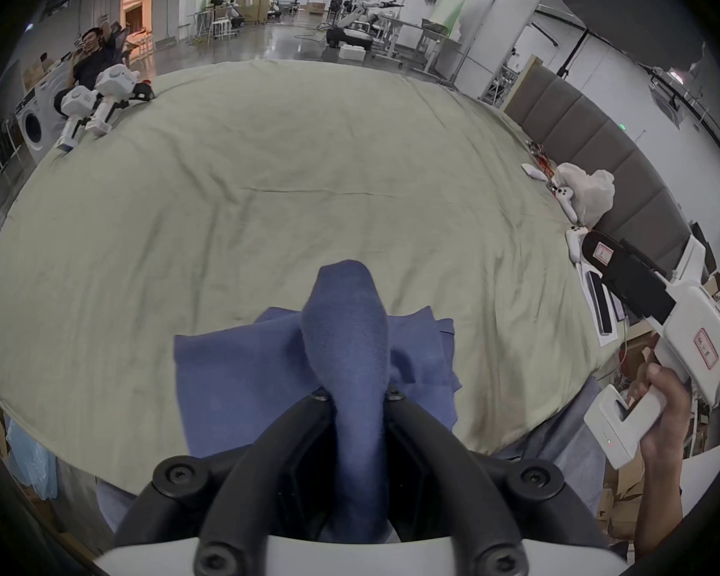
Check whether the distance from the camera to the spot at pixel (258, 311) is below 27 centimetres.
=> yes
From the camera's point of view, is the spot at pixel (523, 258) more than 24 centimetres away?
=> yes
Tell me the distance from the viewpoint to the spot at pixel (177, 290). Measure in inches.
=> 7.2 inches
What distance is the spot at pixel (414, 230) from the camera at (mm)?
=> 282 millimetres
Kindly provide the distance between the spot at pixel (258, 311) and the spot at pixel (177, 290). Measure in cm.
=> 8.7 centimetres
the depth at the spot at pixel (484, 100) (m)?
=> 1.861 metres
